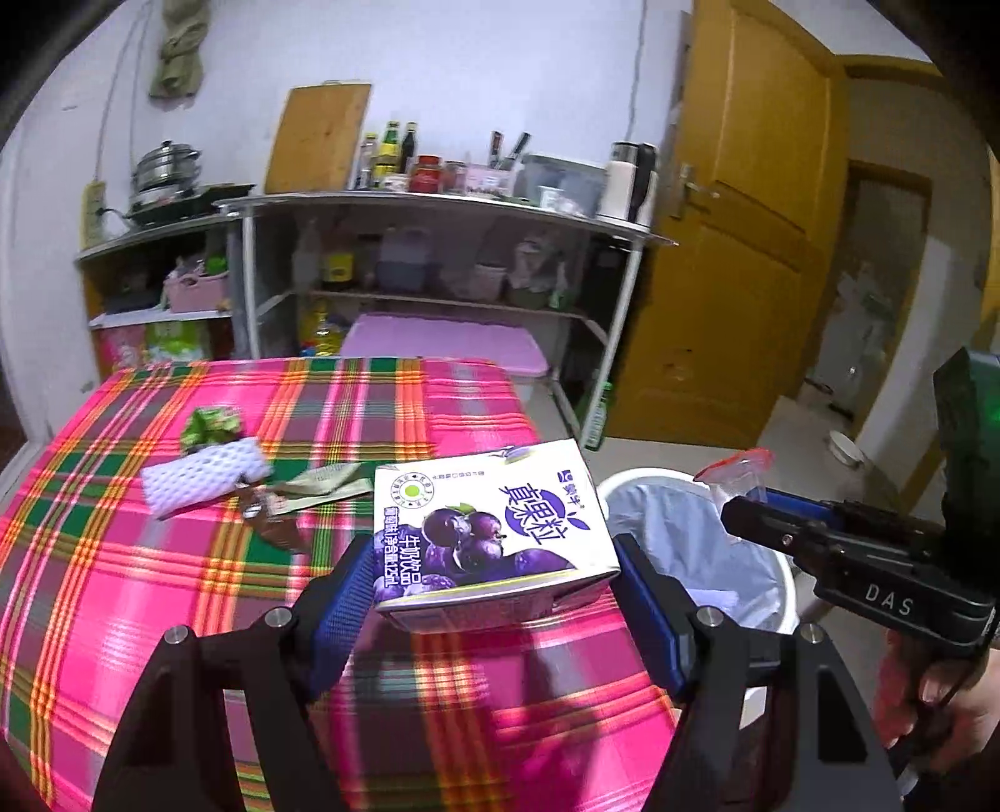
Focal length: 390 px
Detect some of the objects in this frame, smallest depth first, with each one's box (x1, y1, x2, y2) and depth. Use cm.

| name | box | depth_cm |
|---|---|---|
| white foam fruit net | [141, 437, 271, 518] | 22.7 |
| brown wrapper | [236, 483, 311, 553] | 23.0 |
| green plastic wrapper | [180, 407, 242, 455] | 25.7 |
| white trash can | [597, 468, 799, 726] | 41.6 |
| pink plastic basket | [164, 272, 228, 313] | 73.6 |
| glass bottle | [354, 132, 378, 190] | 95.2 |
| glass bottle | [372, 121, 399, 188] | 96.2 |
| glass bottle | [397, 122, 417, 174] | 96.4 |
| purple plastic storage box | [340, 314, 548, 403] | 105.4 |

